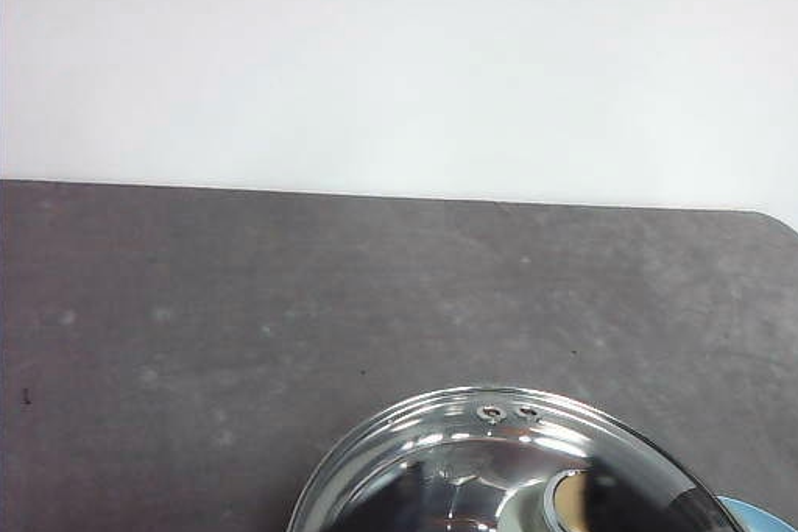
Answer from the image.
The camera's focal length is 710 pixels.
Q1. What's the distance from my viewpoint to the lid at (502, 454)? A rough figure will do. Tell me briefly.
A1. Maybe 0.41 m.

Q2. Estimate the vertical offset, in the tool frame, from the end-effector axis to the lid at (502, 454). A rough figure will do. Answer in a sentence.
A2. Shift 0.13 m down.

